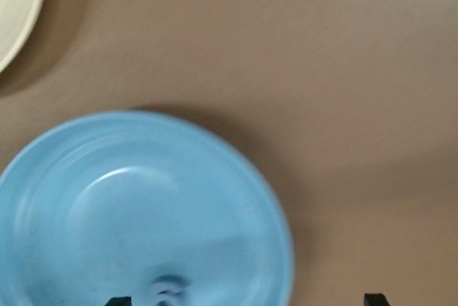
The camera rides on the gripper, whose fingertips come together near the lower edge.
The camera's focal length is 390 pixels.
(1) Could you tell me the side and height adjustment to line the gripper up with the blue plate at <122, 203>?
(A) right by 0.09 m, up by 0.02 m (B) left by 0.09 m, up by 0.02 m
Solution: B
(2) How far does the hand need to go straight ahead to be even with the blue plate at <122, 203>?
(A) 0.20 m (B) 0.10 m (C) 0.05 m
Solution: B
